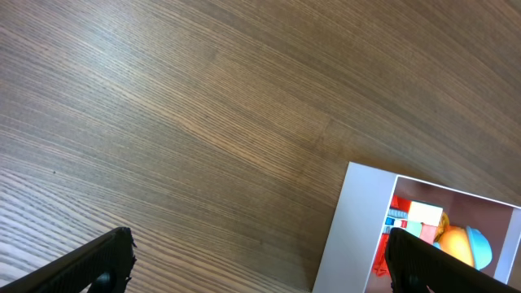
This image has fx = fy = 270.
Query: how far left or right do the fingers have to go to be in line with the blue hat
Result: Right: 0.282 metres.
Query: How far forward of the tool tip is the blue hat, along the tool axis?
Result: 0.176 metres.
